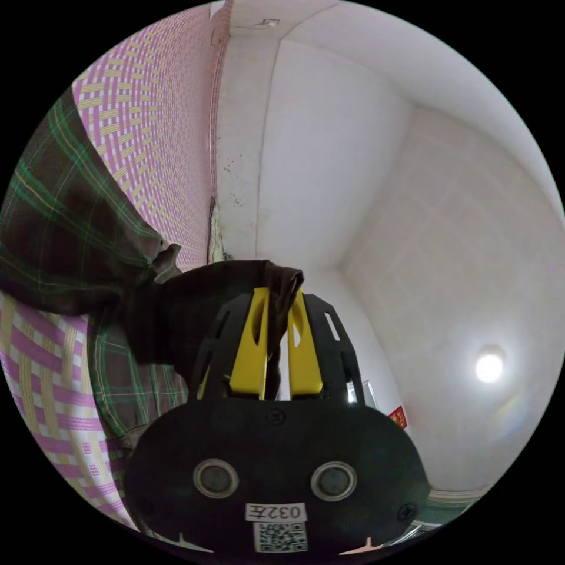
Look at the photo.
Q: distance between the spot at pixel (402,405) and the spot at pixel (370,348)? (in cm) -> about 121.0cm
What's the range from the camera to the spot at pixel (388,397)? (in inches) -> about 78.9in
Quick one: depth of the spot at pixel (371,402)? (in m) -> about 1.978m
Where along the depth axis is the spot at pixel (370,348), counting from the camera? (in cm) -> about 237.5cm
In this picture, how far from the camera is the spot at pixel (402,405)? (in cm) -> about 193.2cm
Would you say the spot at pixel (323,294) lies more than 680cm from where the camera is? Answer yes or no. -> no
